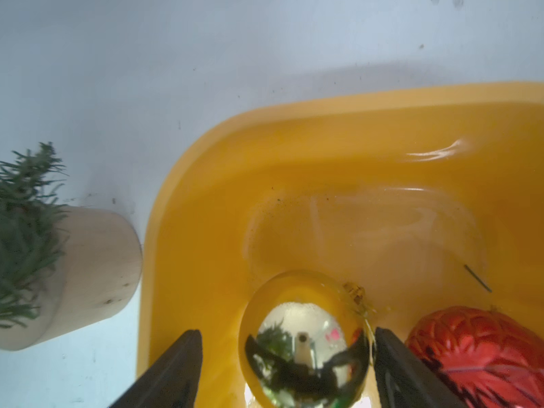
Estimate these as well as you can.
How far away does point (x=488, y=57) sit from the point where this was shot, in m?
0.132
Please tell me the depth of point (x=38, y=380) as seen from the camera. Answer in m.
0.166
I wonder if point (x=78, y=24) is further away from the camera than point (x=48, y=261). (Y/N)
Y.
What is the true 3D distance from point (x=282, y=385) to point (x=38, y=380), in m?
0.212
